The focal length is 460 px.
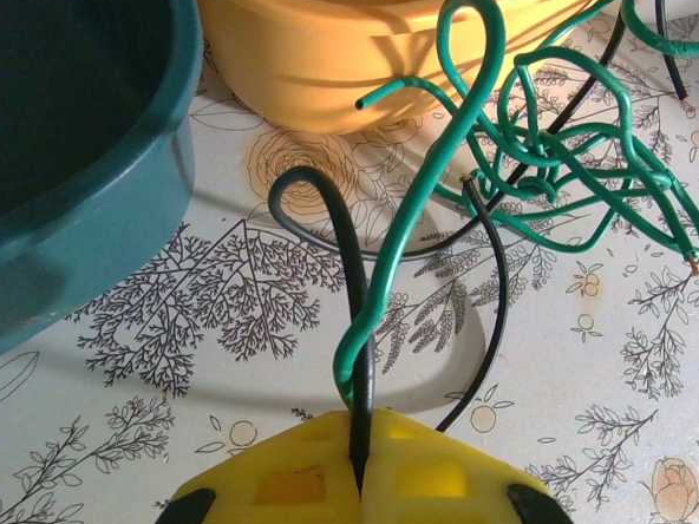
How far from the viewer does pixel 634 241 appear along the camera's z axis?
17.4 cm

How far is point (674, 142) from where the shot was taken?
19.5 centimetres

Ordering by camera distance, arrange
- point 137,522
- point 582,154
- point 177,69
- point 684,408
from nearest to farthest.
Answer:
point 177,69
point 137,522
point 684,408
point 582,154

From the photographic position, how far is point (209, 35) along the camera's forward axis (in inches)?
5.52

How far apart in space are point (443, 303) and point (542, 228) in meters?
0.051

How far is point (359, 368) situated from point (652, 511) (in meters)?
0.126

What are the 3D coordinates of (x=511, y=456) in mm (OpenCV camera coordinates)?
(50, 60, 140)

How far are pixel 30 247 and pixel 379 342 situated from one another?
0.098 meters

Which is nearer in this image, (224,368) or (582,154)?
(224,368)

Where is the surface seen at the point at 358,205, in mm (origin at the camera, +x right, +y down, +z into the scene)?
(3, -20, 163)

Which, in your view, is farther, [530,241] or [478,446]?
[530,241]

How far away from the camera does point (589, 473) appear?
0.141 meters

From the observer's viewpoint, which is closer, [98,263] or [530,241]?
[98,263]

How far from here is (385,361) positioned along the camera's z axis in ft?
0.475

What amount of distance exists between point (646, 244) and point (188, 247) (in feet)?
0.551

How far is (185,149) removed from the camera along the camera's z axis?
0.113 metres

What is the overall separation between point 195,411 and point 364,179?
0.095 metres

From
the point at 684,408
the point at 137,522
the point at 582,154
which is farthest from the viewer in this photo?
the point at 582,154

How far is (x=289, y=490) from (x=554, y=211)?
0.143 metres

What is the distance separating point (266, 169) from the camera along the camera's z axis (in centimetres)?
16.3

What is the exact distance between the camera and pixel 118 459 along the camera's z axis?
0.410ft

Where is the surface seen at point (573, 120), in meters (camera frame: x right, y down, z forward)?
(0.094, -0.059, 0.191)

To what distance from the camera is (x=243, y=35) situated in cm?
12.1
